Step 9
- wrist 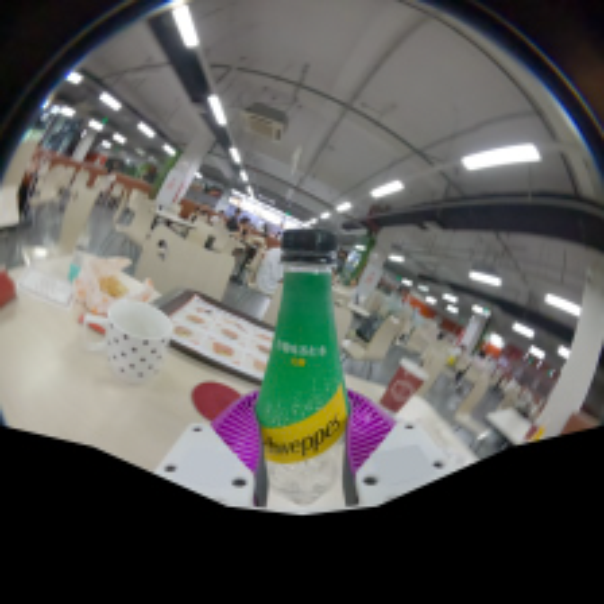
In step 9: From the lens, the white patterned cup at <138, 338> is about 0.21 m away.
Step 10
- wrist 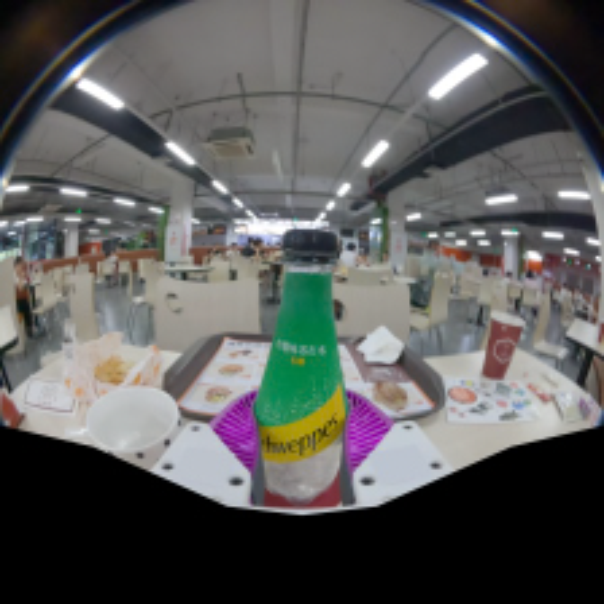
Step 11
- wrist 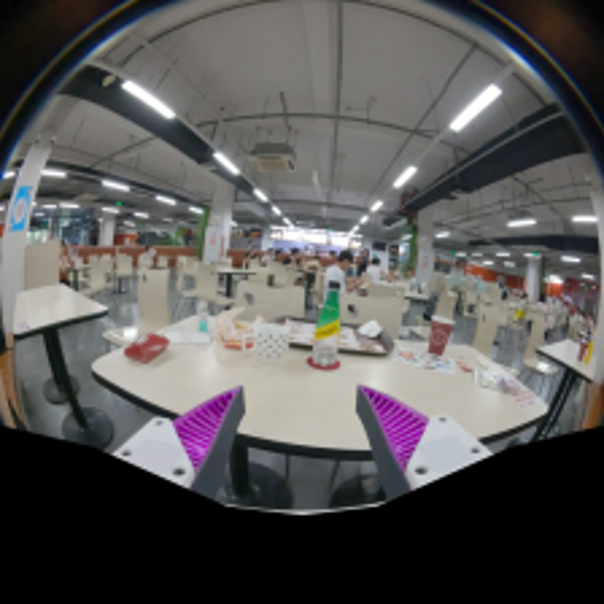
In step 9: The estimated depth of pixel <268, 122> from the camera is 3.23 m.
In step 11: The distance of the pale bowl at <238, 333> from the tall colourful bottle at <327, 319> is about 0.26 m.
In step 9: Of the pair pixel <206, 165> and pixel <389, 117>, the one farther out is pixel <206, 165>.
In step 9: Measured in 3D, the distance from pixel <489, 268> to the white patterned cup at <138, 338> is 7.10 m.
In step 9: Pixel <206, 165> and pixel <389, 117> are 6.15 m apart.
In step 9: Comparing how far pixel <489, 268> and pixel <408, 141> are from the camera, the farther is pixel <489, 268>.
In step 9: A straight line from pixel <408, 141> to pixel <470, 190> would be 1.46 m long.
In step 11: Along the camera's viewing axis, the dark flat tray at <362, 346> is 0.73 m out.
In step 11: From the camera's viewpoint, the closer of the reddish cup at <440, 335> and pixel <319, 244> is the reddish cup at <440, 335>.
